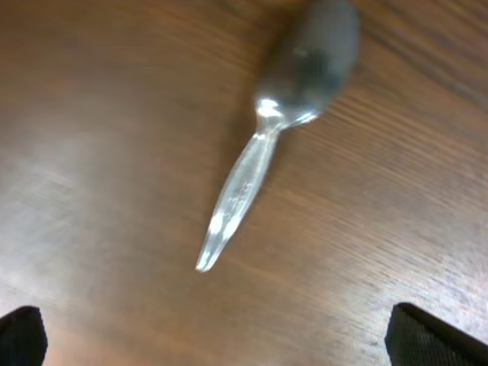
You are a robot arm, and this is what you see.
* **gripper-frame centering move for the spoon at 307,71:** Right by 2.9 centimeters; up by 5.4 centimeters.
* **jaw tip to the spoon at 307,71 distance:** 8.2 centimeters.
